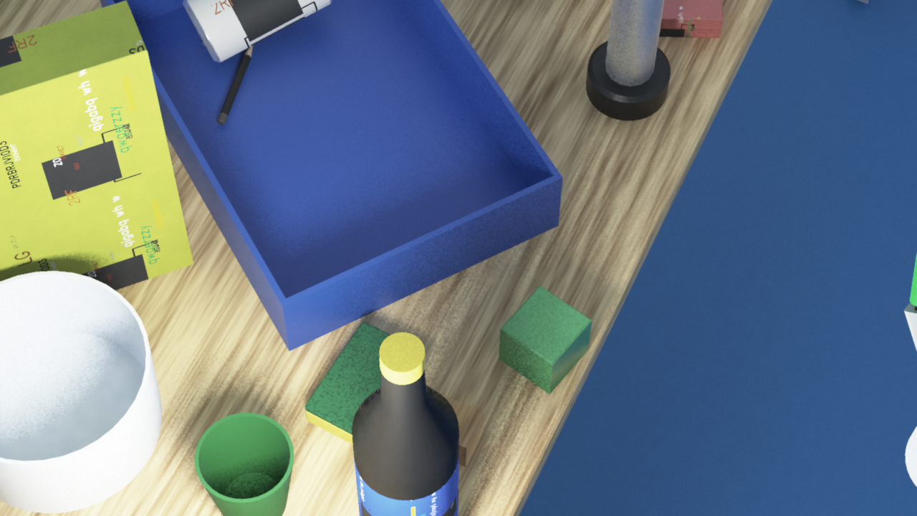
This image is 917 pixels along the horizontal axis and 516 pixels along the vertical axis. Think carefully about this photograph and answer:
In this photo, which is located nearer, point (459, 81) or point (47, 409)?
point (47, 409)

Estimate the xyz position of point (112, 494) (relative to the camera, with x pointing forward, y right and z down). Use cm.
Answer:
(153.3, -27.6, 18.8)

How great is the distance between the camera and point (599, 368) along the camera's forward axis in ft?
8.286

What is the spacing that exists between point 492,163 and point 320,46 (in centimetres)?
20.3

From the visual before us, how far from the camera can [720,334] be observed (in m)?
2.554

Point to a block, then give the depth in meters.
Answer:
(544, 339), 1.549 meters

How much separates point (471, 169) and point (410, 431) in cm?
43.1

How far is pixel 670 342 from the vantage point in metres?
2.546

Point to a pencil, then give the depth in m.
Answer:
[235, 87], 1.732 m

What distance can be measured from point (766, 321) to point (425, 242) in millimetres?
1087

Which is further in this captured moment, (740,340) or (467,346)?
(740,340)

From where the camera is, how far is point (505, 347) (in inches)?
61.95

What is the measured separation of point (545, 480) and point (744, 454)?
25.9 centimetres

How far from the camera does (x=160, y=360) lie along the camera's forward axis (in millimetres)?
1598

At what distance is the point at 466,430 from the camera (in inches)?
60.09

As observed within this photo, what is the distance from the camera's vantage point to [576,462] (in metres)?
2.455

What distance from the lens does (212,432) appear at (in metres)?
1.476

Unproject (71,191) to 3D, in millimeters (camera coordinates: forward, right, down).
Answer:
(1494, -301, -52)

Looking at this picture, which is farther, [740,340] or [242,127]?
[740,340]
